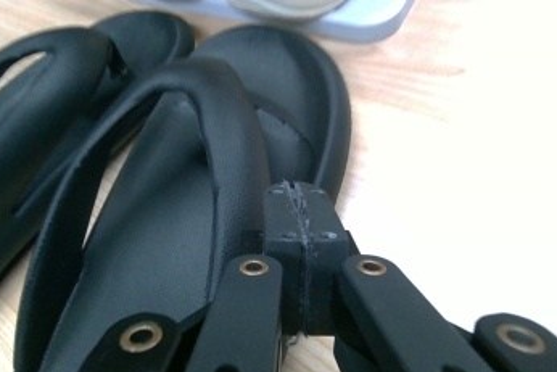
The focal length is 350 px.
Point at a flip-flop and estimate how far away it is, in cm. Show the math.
Pixel: (182, 206)
Edges: (18, 325), (331, 62)
Size in the image = sqrt((331 - 18)^2 + (325 - 62)^2) = 409 px
True size: about 20.1 cm
Distance from the camera = focal length * true size / size in the image = 350 * 20.1 / 409 = 17.2 cm
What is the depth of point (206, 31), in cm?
25.4
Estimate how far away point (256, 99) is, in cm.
19.6
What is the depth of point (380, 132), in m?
0.182
